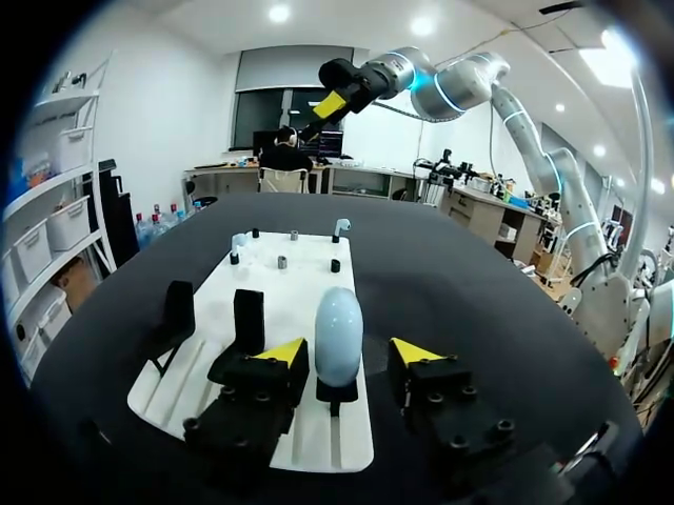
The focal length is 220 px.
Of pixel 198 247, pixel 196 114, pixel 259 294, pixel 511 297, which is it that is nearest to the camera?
pixel 259 294

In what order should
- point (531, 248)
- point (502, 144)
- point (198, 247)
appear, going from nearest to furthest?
point (198, 247) → point (531, 248) → point (502, 144)

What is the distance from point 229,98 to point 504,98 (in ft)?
10.760

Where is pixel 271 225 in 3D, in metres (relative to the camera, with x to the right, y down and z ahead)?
(-0.134, -0.055, 0.371)

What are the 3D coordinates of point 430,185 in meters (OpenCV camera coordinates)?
(0.918, -0.792, 2.254)

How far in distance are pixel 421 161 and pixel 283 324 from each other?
8.032 ft

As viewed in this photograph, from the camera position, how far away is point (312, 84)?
2216 mm

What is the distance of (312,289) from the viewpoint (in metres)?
0.212

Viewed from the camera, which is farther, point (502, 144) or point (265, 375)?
point (502, 144)

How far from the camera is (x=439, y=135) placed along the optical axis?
2.392 m

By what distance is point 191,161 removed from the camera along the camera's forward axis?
79.05 inches

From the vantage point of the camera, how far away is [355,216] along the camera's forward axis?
47.2 centimetres

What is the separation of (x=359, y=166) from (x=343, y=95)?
212.7cm

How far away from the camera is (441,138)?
2403mm

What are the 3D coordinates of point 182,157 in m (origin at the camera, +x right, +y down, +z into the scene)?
(-1.887, -1.145, 1.828)

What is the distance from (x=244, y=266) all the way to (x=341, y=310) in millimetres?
180

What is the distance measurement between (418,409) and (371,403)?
2.66 inches

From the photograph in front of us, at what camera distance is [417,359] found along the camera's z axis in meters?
0.086

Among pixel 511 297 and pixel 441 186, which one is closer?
pixel 511 297

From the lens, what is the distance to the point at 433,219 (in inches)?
21.22

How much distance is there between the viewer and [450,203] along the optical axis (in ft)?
6.212

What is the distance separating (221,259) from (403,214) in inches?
17.29

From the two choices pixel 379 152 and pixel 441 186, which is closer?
pixel 441 186
